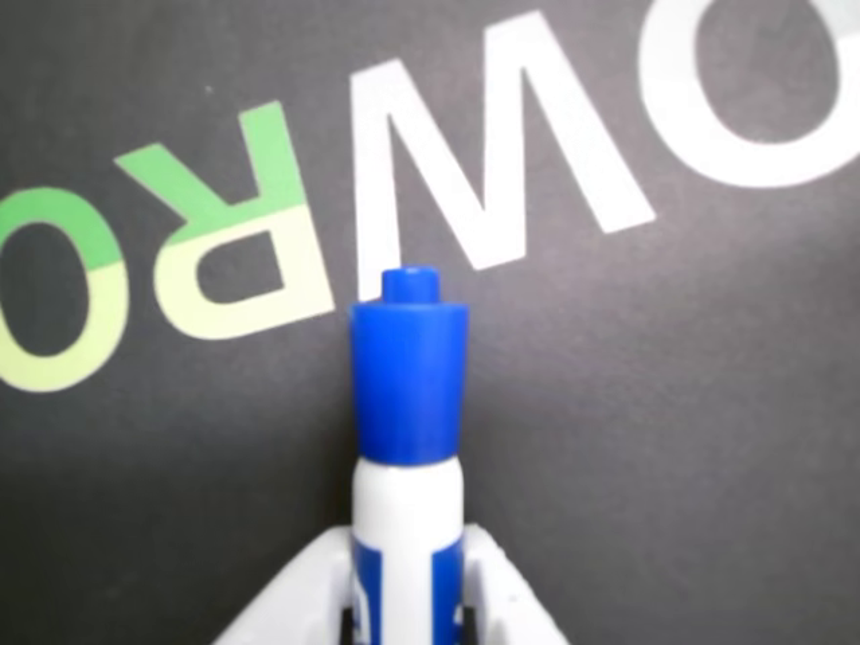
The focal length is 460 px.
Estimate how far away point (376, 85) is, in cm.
7.9
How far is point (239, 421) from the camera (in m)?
0.085
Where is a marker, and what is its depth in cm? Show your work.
Location: (410, 335)
Opposite edges: (360, 456), (456, 456)
Size in the image = 456 − 360 = 96 px
Actual size ≈ 1.3 cm
Depth = focal length × actual size ÷ size in the image = 460 × 1.3 ÷ 96 = 6.2 cm
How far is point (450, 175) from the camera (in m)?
0.078
